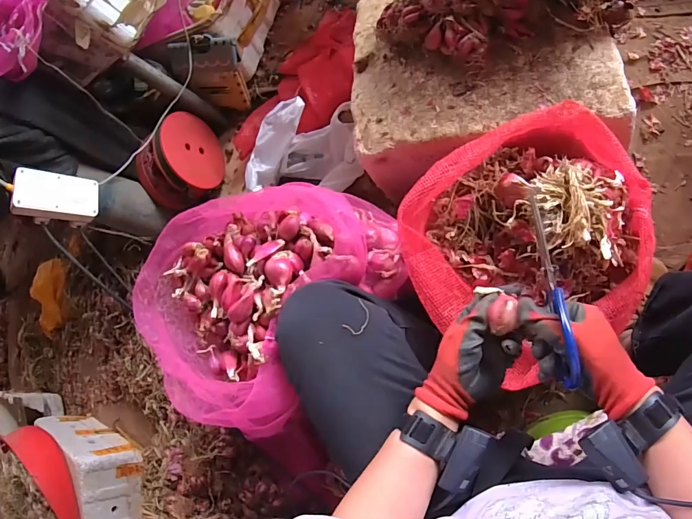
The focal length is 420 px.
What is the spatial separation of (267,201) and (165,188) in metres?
0.611

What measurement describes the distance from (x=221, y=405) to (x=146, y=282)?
234 millimetres

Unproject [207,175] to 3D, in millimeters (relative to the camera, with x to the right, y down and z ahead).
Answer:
(-410, -242, 1166)

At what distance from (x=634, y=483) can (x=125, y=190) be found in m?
1.216

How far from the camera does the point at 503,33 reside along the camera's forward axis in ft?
1.868

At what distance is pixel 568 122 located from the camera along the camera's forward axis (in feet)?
1.683

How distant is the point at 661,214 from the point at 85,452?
1707 millimetres

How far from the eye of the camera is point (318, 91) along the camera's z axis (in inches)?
41.82

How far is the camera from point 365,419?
0.423 metres

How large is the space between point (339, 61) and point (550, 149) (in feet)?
2.416

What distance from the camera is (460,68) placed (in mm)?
607

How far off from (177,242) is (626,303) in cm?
63.6

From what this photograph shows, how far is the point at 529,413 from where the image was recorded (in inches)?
29.25

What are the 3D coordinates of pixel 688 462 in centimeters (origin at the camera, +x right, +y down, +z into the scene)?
(28.0, 17.5, 23.7)

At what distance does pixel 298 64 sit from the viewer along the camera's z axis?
1104 millimetres

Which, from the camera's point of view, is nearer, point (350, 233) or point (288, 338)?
point (288, 338)

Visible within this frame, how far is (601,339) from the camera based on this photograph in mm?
323

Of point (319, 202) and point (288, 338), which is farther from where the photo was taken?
point (319, 202)

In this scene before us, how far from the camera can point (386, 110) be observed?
661 mm

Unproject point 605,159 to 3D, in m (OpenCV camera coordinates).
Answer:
(0.344, -0.143, 0.482)
